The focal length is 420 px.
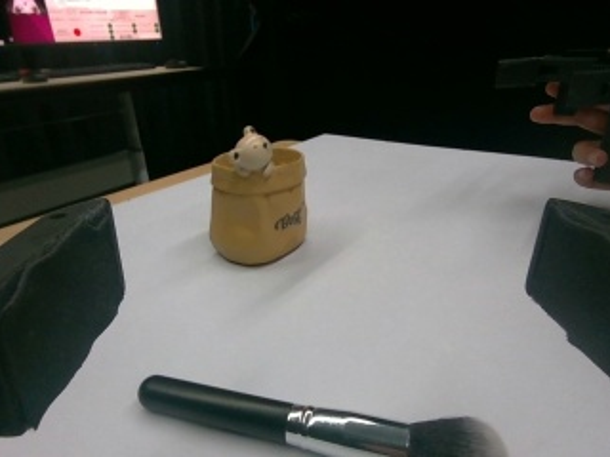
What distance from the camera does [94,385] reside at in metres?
0.22

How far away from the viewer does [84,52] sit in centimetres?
173.2

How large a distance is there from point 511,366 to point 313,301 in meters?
0.12

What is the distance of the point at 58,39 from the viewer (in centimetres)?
161.7

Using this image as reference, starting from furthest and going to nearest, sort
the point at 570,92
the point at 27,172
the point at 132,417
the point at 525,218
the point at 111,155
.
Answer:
the point at 111,155
the point at 27,172
the point at 525,218
the point at 570,92
the point at 132,417

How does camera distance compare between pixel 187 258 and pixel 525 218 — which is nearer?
pixel 187 258

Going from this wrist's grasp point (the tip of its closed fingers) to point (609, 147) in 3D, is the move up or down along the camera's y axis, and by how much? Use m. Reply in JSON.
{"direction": "up", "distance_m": 0.070}

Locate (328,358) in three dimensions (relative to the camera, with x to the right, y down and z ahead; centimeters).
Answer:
(1.3, 7.4, 23.4)

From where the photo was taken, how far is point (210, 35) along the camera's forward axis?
7.002 ft

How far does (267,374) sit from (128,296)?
13.5 cm

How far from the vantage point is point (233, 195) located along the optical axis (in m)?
0.31

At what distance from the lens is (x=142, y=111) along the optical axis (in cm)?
215.9

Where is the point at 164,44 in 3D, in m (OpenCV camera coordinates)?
(-0.678, -0.890, 1.978)

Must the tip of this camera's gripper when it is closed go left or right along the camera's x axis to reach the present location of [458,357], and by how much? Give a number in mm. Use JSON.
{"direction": "right", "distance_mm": 78}

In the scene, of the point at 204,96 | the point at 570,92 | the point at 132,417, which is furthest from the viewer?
the point at 204,96

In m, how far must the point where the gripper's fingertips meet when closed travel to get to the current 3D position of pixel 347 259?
0.23

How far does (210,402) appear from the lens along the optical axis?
18.9cm

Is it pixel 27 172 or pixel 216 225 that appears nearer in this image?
pixel 216 225

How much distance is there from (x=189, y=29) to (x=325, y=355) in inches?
85.80

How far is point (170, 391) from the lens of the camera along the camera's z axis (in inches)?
7.72

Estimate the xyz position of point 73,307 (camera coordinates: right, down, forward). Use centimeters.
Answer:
(-3.7, 1.3, 6.6)

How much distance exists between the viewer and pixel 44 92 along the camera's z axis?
3.566 feet

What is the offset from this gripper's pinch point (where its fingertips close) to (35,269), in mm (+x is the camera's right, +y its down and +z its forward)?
(-45, 4, -55)

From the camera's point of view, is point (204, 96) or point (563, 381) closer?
point (563, 381)

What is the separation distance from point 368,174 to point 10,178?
165.7 centimetres

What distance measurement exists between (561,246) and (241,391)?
18.2 centimetres

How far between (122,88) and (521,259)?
1.28m
